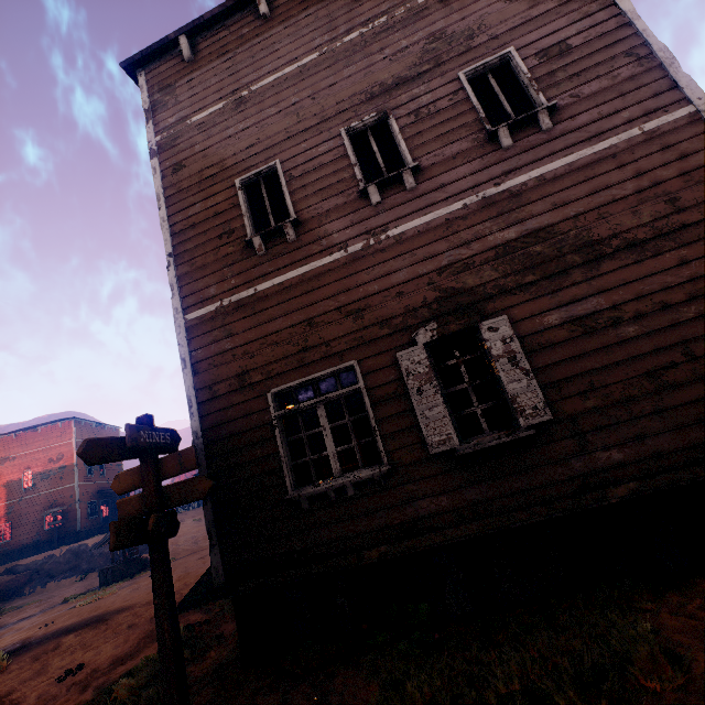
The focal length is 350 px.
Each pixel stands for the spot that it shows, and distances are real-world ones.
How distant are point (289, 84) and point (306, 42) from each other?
0.92 m

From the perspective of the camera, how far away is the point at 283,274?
18.2ft

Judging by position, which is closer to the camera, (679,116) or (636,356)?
(636,356)

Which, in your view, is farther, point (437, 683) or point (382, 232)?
point (382, 232)

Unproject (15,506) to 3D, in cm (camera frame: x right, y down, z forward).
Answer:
(-2965, 1354, 3106)

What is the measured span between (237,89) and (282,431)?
649cm

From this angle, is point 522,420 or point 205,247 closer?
point 522,420

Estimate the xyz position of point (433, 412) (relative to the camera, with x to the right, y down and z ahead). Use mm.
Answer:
(1028, 762, 4477)

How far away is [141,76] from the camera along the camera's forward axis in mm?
7520

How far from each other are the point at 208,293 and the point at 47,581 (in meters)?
30.2

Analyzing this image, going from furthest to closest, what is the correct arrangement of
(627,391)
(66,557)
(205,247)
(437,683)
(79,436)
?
(79,436) → (66,557) → (205,247) → (627,391) → (437,683)

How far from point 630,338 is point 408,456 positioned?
2985 mm

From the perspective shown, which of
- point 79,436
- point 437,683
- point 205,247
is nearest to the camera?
point 437,683

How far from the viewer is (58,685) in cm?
599

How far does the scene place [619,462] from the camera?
391 centimetres

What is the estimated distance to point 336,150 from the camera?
5.84 metres

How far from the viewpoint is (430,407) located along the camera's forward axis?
4.50 m

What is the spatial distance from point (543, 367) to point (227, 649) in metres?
5.96

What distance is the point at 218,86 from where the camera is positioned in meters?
6.88

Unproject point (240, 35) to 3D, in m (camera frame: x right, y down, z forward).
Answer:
(-2.23, -6.33, 7.04)

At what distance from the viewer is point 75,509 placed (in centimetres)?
3134

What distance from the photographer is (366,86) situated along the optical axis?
19.5 ft

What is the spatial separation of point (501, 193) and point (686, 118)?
7.78 feet
